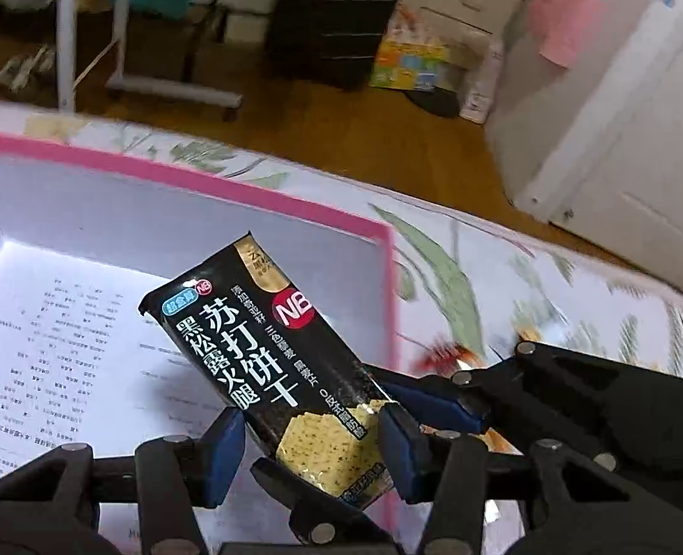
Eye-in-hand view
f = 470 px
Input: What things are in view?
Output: Cracker packet, gripper, pink-edged tray, printed paper, floral cloth, door
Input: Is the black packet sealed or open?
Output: The black packet looks sealed.
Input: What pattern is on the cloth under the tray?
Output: It has green leaves and plants on a white background.
Input: Depth of the pink-rimmed white box near x=178, y=178 from the viewer (cm)? Round it. Leave out the unit.
Output: 27
Input: Pixel x=621, y=266 or the white door near x=677, y=110: which one is farther away from the camera?
Output: pixel x=621, y=266
